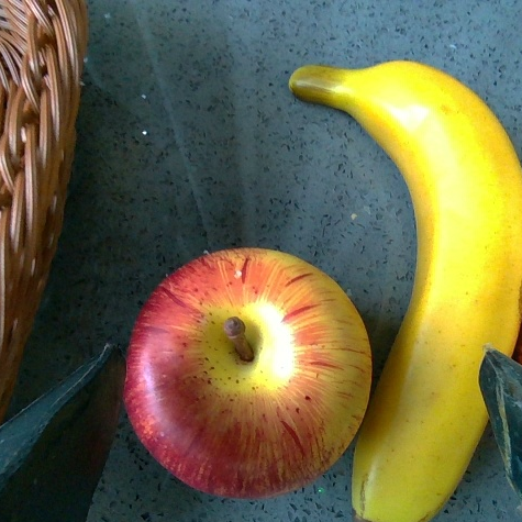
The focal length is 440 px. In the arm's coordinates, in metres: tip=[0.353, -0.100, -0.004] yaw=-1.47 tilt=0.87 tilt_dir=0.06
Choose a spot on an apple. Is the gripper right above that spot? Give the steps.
Apple: pixel (248, 381)
Going straight down, the gripper lands at: (289, 368)
Offset right in the picture ≈ -0.010 m
Offset up in the picture ≈ -0.003 m
Picture right, in the arm's axes = (cos(yaw), sin(yaw)) = (cos(-1.47), sin(-1.47)) = (0.101, -0.995)
Picture up, in the arm's axes = (-sin(yaw), cos(yaw)) = (0.995, 0.101)
Move = offset right × picture right + offset up × picture up = -0.010 × (0.101, -0.995) + (-0.003) × (0.995, 0.101) = (-0.004, 0.010) m
New position = tip + move = (0.353, -0.100) + (-0.004, 0.010) = (0.349, -0.090) m
Distance to move = √((-0.004)² + 0.010²) = 0.011 m
Lined up (within 0.02 m)? 0.011 < 0.02, so yes
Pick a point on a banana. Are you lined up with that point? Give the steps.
Banana: pixel (451, 148)
Going straight down, the gripper lands at: (289, 368)
Offset right in the picture ≈ 0.064 m
Offset up in the picture ≈ 0.084 m
Picture right, in the arm's axes = (cos(yaw), sin(yaw)) = (cos(-1.47), sin(-1.47)) = (0.101, -0.995)
Picture up, in the arm's axes = (-sin(yaw), cos(yaw)) = (0.995, 0.101)
Move = offset right × picture right + offset up × picture up = 0.064 × (0.101, -0.995) + 0.084 × (0.995, 0.101) = (0.090, -0.055) m
New position = tip + move = (0.353, -0.100) + (0.090, -0.055) = (0.443, -0.155) m
Distance to move = √(0.090² + (-0.055)²) = 0.105 m
Lined up (within 0.02 m)? 0.105 ≥ 0.02, so no
